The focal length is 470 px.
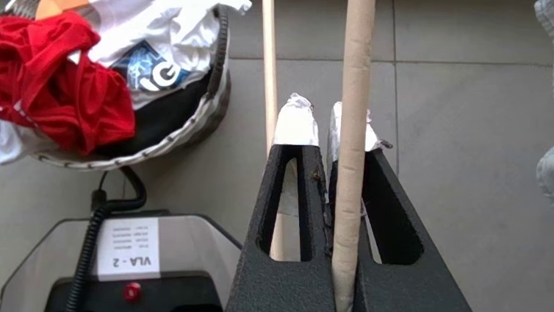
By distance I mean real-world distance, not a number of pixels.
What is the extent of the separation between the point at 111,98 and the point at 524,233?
2.909 feet

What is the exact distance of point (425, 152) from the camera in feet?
3.443

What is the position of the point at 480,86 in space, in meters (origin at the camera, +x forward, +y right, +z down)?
(1.063, 0.457, -0.156)

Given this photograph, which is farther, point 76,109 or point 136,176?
point 136,176

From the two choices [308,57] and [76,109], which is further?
[308,57]

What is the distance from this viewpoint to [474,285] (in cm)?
102.6

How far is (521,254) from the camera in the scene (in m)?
1.036

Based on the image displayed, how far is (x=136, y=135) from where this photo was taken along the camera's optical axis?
2.409 feet

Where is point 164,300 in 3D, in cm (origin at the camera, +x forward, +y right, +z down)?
(78.8, -17.9, 23.2)

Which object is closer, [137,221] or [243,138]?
[137,221]

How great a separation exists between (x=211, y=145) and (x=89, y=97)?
0.405 meters

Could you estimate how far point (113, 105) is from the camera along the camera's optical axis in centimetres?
70.1

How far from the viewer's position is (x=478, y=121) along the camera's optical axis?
3.469 ft

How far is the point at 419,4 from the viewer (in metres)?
1.070

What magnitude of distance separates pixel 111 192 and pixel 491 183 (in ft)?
2.715

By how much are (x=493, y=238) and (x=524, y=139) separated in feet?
0.760

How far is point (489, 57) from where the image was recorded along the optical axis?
1.068 meters

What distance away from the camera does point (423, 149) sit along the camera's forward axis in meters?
1.050

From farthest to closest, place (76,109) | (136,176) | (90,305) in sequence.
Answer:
1. (136,176)
2. (90,305)
3. (76,109)

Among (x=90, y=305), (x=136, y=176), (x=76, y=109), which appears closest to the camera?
(x=76, y=109)

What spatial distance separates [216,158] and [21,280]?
0.431 metres

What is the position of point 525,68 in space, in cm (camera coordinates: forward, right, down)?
(106.8, 56.5, -19.7)

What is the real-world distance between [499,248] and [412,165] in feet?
0.844
